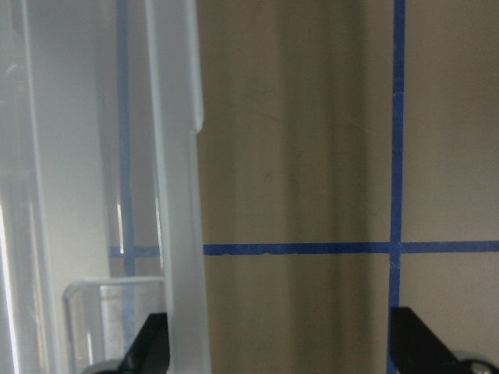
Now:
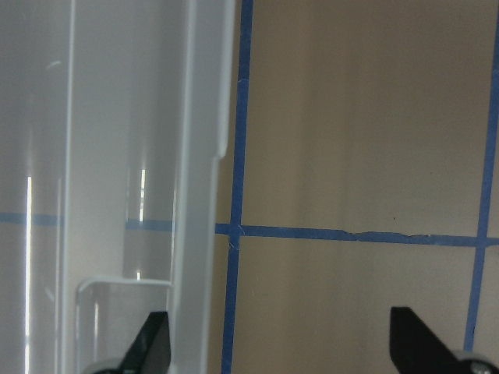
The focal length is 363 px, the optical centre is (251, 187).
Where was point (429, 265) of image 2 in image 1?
out of view
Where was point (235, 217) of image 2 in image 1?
[395, 235]
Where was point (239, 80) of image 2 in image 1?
[394, 94]
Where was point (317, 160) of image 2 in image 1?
[476, 170]
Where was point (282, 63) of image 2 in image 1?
[436, 73]
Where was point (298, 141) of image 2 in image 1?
[455, 152]
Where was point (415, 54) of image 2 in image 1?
out of view
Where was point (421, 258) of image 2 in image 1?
out of view
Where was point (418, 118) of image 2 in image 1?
out of view
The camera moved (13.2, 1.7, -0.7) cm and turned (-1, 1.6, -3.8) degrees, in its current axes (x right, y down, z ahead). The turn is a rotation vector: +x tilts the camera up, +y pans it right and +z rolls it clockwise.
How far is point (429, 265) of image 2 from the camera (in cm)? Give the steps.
In image 1: out of view, so can't triangulate
Depth by eye ≈ 35.1 cm
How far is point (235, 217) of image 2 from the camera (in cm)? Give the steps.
In image 1: (395, 235)
Lens distortion: small
Without the rotation = (395, 235) rotated by (1, -1.6, 3.8) degrees = (380, 237)
Disparity in x = 380 - 235 = 145 px
Pixels from centre = 380 - 251 = 129 px
Depth = (focal length · move right - pixels from centre · move ahead) / disparity = (363 · 13.2 - 129 · (-0.7)) / 145 = (4791.6 - (-90.3)) / 145 = 4881.9 / 145 = 33.7 cm
